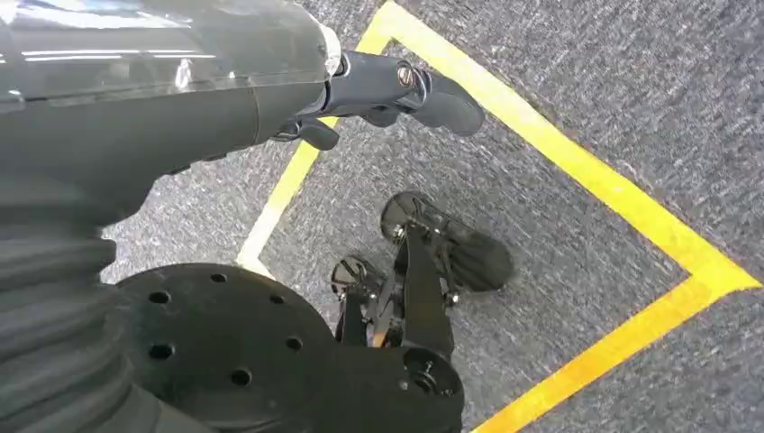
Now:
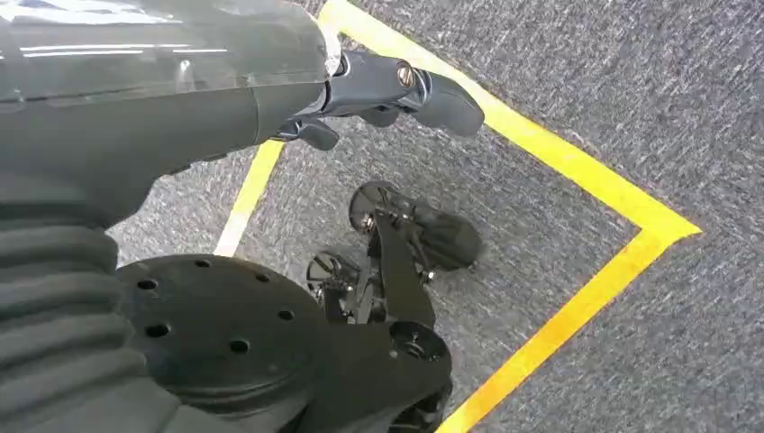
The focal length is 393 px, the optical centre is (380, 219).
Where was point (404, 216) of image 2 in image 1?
[436, 231]
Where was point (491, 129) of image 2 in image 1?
[537, 151]
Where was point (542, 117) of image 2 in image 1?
[593, 144]
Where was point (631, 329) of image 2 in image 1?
[667, 380]
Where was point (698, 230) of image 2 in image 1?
[757, 284]
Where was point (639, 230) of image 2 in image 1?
[688, 275]
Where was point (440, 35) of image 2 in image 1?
[493, 49]
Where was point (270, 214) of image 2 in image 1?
[303, 211]
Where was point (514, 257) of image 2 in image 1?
[546, 286]
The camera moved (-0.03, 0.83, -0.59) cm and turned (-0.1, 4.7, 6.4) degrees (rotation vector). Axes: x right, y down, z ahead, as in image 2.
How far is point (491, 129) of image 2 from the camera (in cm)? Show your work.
Match in image 1: (537, 151)
Lens distortion: small
Corrected for the turn = (537, 151) rotated by (0.1, -4.7, -6.4) degrees = (493, 137)
Disparity in y = 137 - 129 = 8 px, too small to triangulate
Depth by eye ~ 34.8 cm
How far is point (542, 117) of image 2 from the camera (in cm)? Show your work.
Match in image 1: (593, 144)
Lens distortion: small
Corrected for the turn = (593, 144) rotated by (0.1, -4.7, -6.4) degrees = (544, 126)
Disparity in y = 126 - 117 = 9 px, too small to triangulate
Depth by eye ~ 33.3 cm
